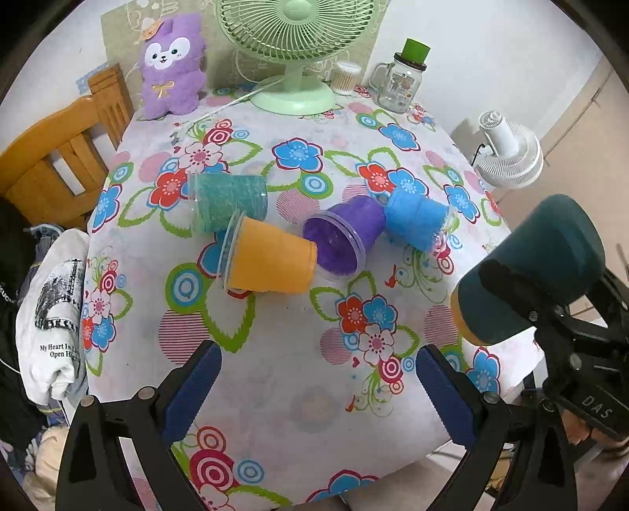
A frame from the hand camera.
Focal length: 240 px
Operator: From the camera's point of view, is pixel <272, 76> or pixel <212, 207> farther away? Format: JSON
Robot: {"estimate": "pixel <272, 76>"}
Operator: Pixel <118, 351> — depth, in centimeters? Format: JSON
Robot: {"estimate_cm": 18.8}
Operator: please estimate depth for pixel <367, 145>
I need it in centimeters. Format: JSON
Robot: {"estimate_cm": 36.7}
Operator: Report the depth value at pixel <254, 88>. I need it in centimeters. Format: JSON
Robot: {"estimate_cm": 37.9}
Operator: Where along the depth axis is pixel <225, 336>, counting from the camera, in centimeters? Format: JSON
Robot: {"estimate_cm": 22.2}
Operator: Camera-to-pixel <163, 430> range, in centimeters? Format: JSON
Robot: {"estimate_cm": 5.4}
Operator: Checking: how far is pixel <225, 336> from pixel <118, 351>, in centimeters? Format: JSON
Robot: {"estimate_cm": 13.4}
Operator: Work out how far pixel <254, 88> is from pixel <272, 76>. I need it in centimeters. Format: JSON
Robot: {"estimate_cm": 8.0}
